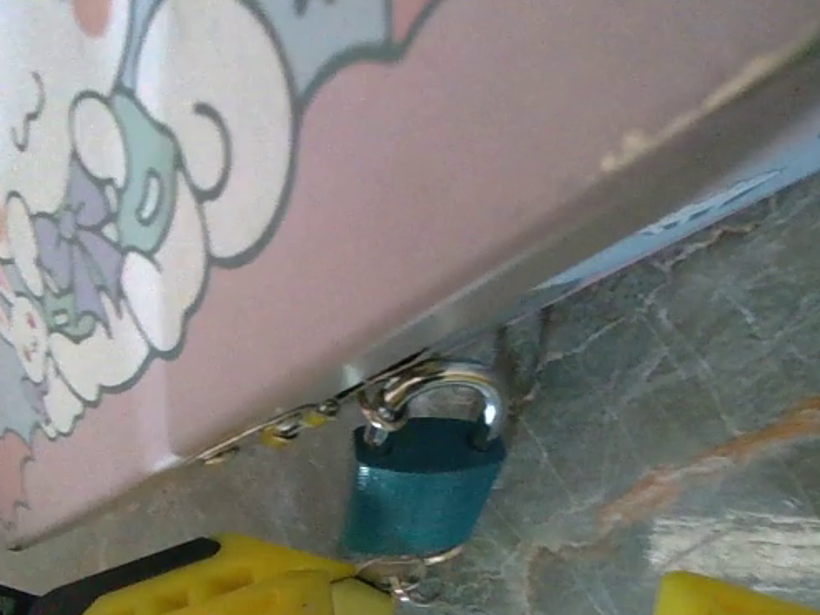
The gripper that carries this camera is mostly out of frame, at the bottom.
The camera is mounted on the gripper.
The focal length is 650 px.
Straight-line range from the fingertips to the padlock: 0.024 m.
